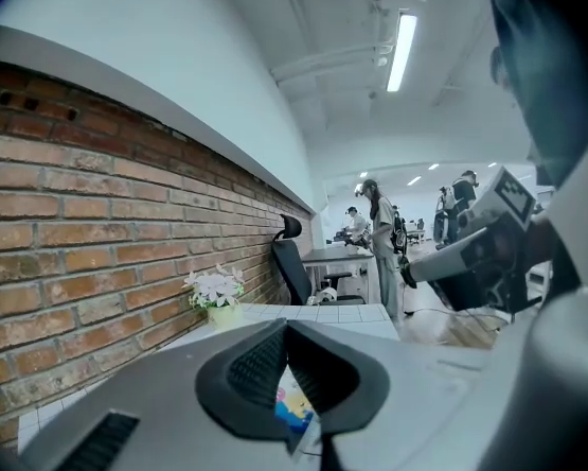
[INFO] the spot at (353, 282) observed depth: 2.91 m
[INFO] farther from viewpoint the spot at (304, 245) vs the spot at (300, 124): the spot at (300, 124)
[INFO] distance from camera to the spot at (354, 284): 2.81 m
[INFO] estimated depth of the spot at (275, 122): 1.23 m
